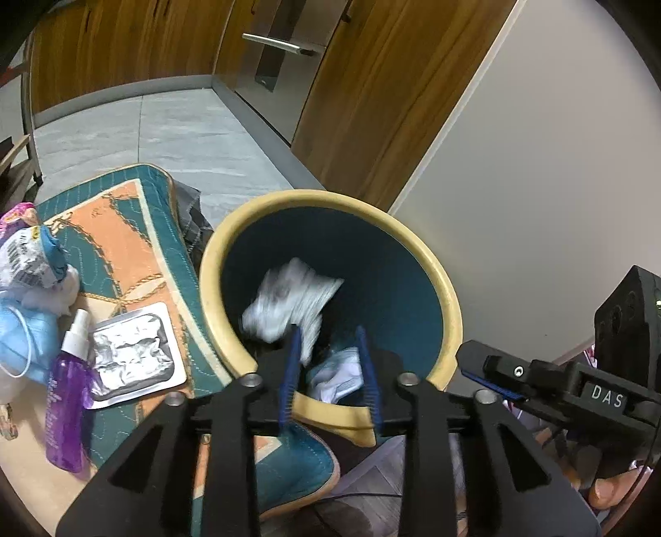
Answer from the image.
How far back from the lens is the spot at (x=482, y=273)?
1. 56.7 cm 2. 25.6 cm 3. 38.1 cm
2
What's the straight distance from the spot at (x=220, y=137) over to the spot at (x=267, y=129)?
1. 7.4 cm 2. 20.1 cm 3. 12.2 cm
2
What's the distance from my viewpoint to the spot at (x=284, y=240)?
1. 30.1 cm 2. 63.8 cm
1
